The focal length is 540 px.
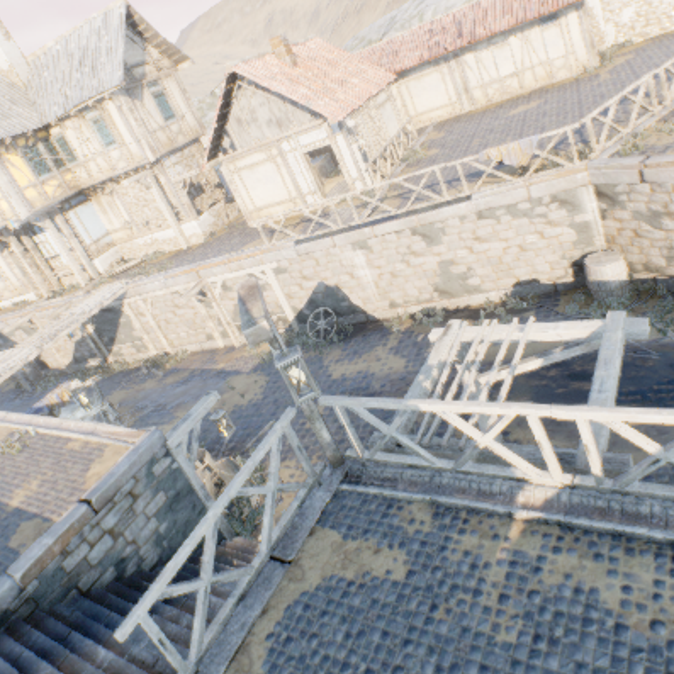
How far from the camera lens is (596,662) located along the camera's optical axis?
4770 mm

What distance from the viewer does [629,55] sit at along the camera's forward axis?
22.0 metres

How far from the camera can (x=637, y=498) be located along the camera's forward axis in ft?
18.4

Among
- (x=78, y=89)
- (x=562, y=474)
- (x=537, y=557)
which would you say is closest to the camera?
(x=537, y=557)

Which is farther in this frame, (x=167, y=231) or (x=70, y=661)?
(x=167, y=231)

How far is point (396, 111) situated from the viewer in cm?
2268

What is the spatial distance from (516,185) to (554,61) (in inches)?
504

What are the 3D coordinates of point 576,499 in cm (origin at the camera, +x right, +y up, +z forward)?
(249, -164, 593)

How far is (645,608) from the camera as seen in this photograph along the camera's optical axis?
16.2 ft

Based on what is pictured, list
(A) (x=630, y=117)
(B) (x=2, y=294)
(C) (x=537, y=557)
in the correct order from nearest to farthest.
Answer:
(C) (x=537, y=557) < (A) (x=630, y=117) < (B) (x=2, y=294)

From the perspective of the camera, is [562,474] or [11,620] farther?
[11,620]

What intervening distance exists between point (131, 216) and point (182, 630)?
785 inches

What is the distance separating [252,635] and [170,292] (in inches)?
647

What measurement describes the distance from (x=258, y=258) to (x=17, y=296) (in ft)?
53.9

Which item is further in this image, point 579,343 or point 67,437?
point 67,437

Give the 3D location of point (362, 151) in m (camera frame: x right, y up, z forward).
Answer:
(0.85, 6.19, 17.30)

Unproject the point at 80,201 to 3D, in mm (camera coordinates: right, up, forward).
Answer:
(-11695, 6303, 24278)

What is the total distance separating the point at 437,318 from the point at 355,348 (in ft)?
8.94

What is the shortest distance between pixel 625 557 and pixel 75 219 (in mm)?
24671

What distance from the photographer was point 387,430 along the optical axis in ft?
22.9

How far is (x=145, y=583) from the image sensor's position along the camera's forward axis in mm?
10141

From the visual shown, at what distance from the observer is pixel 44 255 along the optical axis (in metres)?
25.6

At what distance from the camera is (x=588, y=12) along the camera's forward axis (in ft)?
69.6
